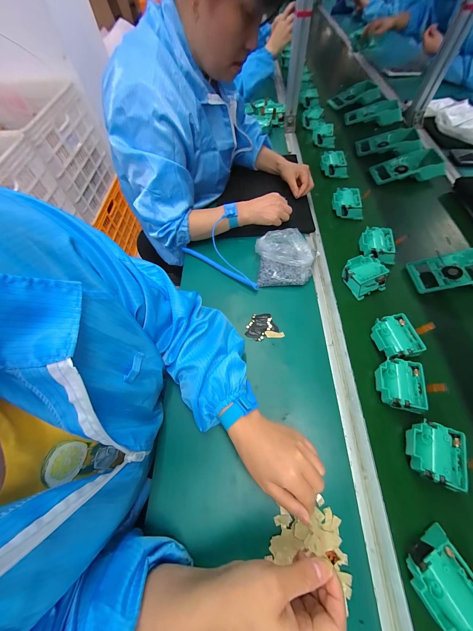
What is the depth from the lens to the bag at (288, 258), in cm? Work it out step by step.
Opposite edges: (255, 252), (314, 252)
Real size parallel to the image plane ≈ 13.2 cm
Size in pixels = 314 − 255 = 59 px
Focal length ≈ 230 px
Depth = focal length × real size / size in pixels = 230 × 13.2 / 59 = 51.5 cm
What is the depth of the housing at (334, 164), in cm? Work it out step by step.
Opposite edges: (320, 164), (347, 164)
Real size parallel to the image plane ≈ 8.4 cm
Size in pixels = 347 − 320 = 27 px
Depth = focal length × real size / size in pixels = 230 × 8.4 / 27 = 71.6 cm
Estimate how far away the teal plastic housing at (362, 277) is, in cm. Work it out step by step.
Opposite edges: (345, 284), (385, 265)
Real size parallel to the image plane ≈ 9.6 cm
Size in pixels = √((385 − 345)² + (284 − 265)²) = 44 px
Depth = focal length × real size / size in pixels = 230 × 9.6 / 44 = 50.2 cm
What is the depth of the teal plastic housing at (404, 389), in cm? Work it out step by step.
Opposite edges: (401, 359), (401, 410)
Real size parallel to the image plane ≈ 8.4 cm
Size in pixels = 410 − 359 = 51 px
Depth = focal length × real size / size in pixels = 230 × 8.4 / 51 = 37.9 cm
